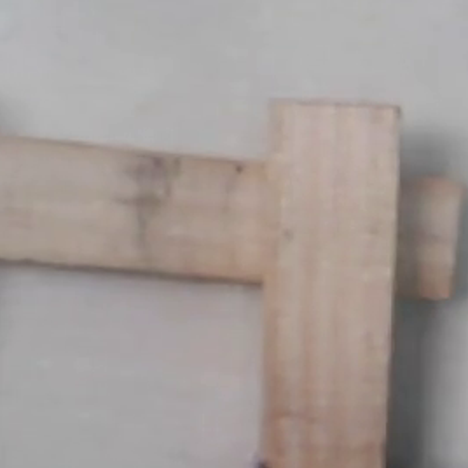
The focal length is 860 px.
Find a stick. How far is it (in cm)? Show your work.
Location: (336, 161)
Opposite edges: (264, 437), (385, 439)
Apparent size = √((385 - 264)² + (439 - 437)²) = 121 px
True size ≈ 1.5 cm
Distance from the camera = focal length × true size / apparent size = 860 × 1.5 / 121 = 10.7 cm
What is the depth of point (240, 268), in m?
0.112
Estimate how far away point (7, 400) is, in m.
0.127
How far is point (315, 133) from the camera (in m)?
0.103
